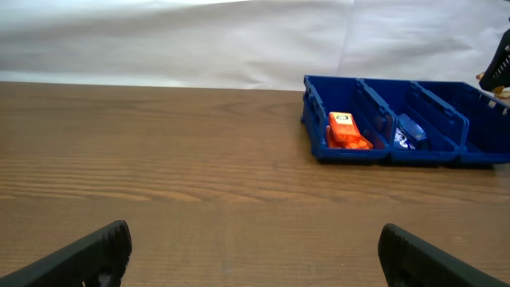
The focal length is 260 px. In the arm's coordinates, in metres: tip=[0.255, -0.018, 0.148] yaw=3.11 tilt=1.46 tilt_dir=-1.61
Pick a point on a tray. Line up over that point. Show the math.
Tray: pixel (398, 155)
Going straight down, the gripper lands: below the picture
Offset right in the picture ≈ 0.200 m
Offset up in the picture ≈ 0.245 m
Picture right, in the arm's axes = (cos(yaw), sin(yaw)) = (cos(3.11), sin(3.11)) = (-1.000, 0.032)
Picture up, in the arm's axes = (-sin(yaw), cos(yaw)) = (-0.032, -1.000)
Move = offset right * picture right + offset up * picture up = 0.200 * (-1.000, 0.032) + 0.245 * (-0.032, -1.000) = (-0.208, -0.239) m
Goal = tip + move = (0.255, -0.018) + (-0.208, -0.239) = (0.047, -0.257) m
Distance to move = sqrt((-0.208)^2 + (-0.239)^2) = 0.317 m
Lined up before the move (within 0.02 m)? 0.317 >= 0.02, so no
